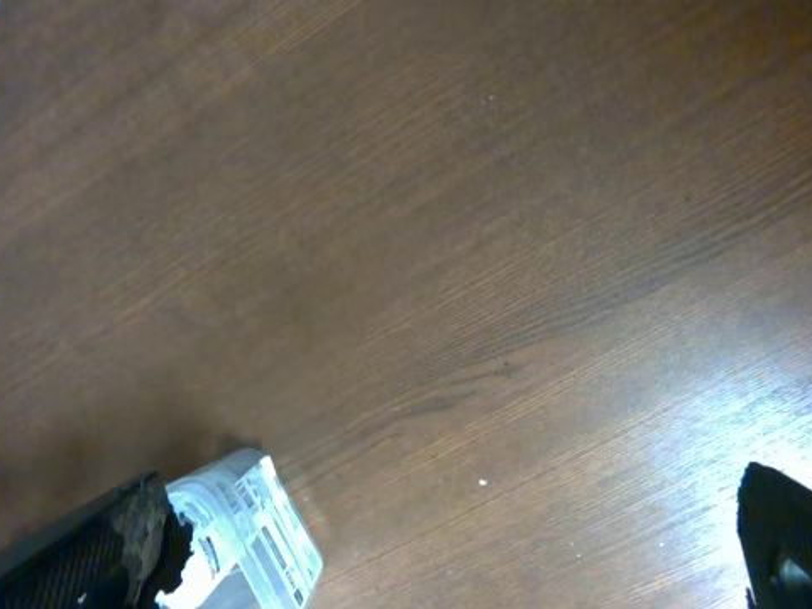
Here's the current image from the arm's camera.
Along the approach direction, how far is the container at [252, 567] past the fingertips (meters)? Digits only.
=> 0.149
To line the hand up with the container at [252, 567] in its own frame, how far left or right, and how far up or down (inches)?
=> 4.1 to the left / 7.8 down
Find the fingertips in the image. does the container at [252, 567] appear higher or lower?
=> lower
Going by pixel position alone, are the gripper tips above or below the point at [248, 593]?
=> above
